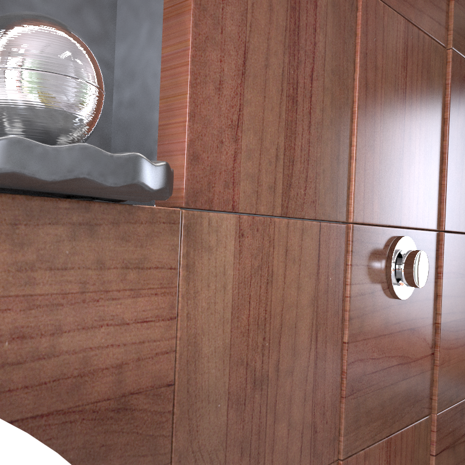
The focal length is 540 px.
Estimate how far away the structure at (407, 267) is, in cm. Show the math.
Edge pixels: (405, 236), (405, 299)
Real size ≈ 9.6 cm
Size in the image = 299 − 236 = 63 px
Distance from the camera = focal length × real size ÷ size in the image = 540 × 9.6 ÷ 63 = 82.3 cm
